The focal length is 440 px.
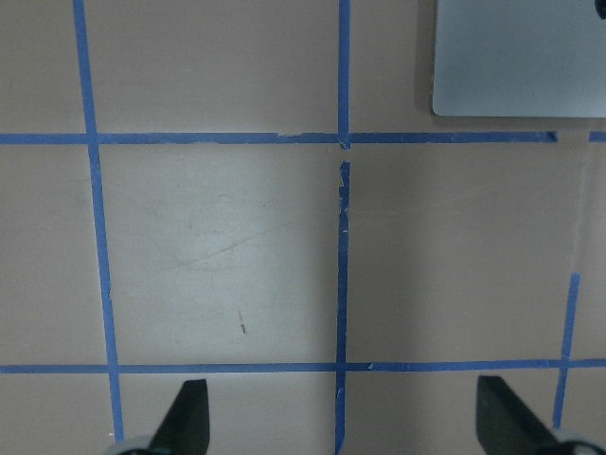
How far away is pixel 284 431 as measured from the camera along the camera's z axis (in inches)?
19.25

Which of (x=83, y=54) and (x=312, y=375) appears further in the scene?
(x=312, y=375)

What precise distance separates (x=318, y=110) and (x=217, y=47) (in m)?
0.110

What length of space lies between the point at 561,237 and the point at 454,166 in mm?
135

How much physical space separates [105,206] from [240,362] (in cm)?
21.4

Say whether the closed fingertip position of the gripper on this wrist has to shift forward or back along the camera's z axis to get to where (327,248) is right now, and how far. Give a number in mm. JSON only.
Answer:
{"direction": "forward", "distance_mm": 286}

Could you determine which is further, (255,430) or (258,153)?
(255,430)

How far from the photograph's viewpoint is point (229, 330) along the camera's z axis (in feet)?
1.521

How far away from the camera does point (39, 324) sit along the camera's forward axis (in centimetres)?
46.0

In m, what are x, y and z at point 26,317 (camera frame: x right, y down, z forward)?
(-0.294, 0.095, 0.458)

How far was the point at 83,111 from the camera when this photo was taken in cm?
41.5

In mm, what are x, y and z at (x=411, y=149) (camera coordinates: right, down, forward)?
(102, -75, 427)

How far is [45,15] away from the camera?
0.398m

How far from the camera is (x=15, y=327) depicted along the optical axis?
0.460m

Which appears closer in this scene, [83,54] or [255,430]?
[83,54]

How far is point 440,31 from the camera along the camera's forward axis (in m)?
0.401

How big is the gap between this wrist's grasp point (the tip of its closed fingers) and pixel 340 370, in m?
0.330

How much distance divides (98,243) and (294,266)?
7.85 inches

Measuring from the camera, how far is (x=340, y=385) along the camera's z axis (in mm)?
479

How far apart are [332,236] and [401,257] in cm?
7.5

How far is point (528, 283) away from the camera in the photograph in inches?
17.97

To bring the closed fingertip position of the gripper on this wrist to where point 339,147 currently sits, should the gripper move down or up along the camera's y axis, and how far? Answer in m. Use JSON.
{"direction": "up", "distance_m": 0.136}

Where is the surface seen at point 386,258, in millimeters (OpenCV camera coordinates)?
(82, 32, 449)

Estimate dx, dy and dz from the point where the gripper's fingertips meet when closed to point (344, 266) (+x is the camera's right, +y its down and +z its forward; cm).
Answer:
(2.6, -1.7, 29.0)

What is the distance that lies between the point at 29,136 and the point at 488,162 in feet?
1.461
